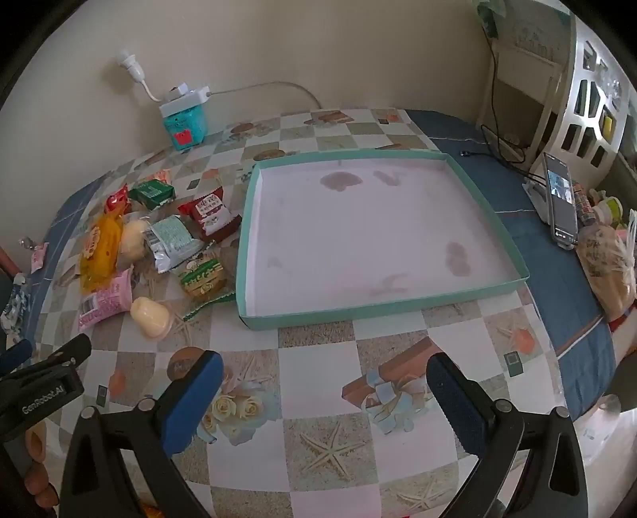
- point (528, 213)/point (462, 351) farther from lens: Point (528, 213).
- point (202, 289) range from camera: 0.215 meters.
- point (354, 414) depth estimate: 0.169 meters.
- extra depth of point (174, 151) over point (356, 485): 0.300 meters.
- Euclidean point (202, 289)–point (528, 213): 0.476 meters.
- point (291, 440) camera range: 0.159 meters.
